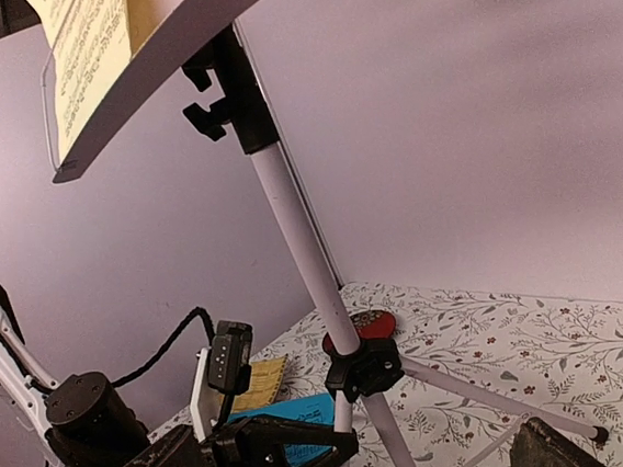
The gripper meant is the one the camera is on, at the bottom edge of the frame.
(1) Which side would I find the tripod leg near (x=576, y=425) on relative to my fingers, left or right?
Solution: Right
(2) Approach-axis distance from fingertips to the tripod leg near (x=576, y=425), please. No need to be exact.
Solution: 18 centimeters
